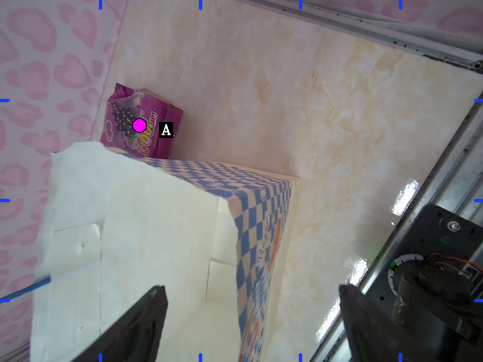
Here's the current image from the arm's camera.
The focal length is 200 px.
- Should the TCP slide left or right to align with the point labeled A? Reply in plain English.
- I'm going with left.
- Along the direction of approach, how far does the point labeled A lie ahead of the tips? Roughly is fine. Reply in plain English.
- Estimated 13 inches.
